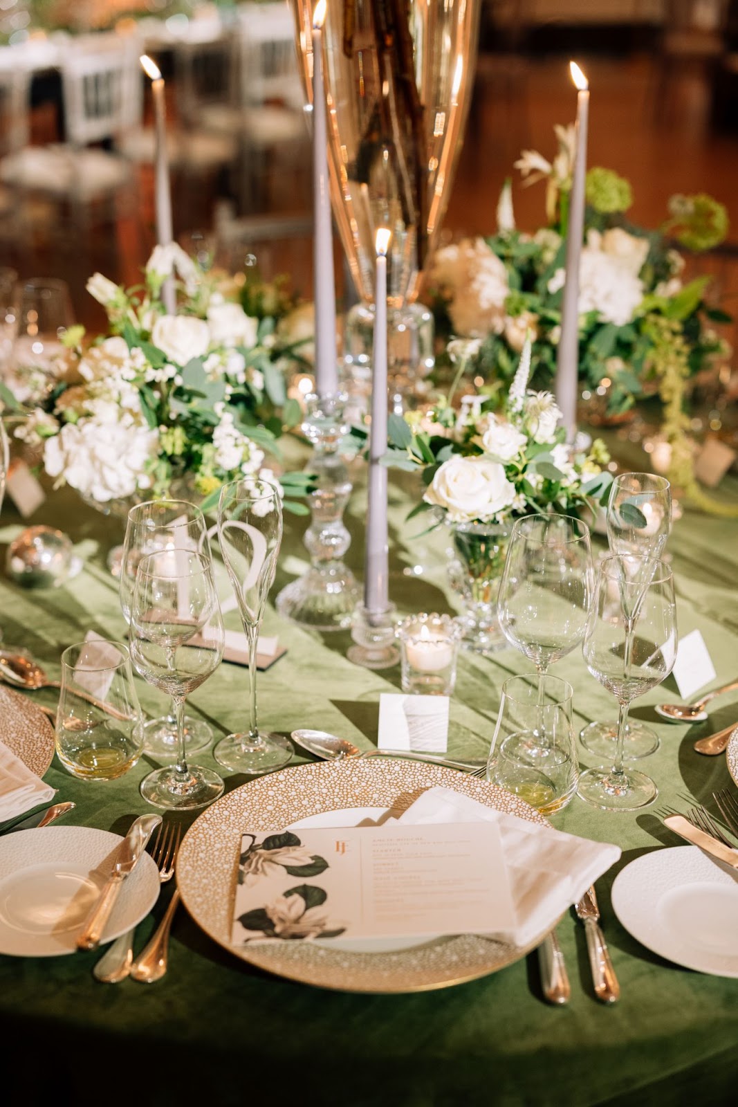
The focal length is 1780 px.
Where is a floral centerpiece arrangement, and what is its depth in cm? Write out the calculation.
Location: (494, 479)
Opposite edges: (477, 650), (528, 342)
Size in pixels = √((528 - 477)² + (650 - 342)²) = 312 px
Physical size ≈ 28.6 cm
Distance from the camera = focal length · physical size / size in pixels = 1780 · 28.6 / 312 = 163.2 cm
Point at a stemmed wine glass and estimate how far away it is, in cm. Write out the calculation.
Location: (251, 592)
Opposite edges: (249, 477), (254, 772)
Size in pixels = √((254 - 249)² + (772 - 477)²) = 295 px
Physical size ≈ 25.0 cm
Distance from the camera = focal length · physical size / size in pixels = 1780 · 25.0 / 295 = 150.8 cm
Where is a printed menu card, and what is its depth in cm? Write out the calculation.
Location: (372, 883)
Opposite edges: (237, 888), (507, 877)
Size in pixels = √((507 - 237)² + (888 - 877)²) = 270 px
Physical size ≈ 20.0 cm
Distance from the camera = focal length · physical size / size in pixels = 1780 · 20.0 / 270 = 131.9 cm
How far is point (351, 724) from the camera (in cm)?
157.0
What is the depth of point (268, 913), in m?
1.299
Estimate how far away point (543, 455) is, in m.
1.611
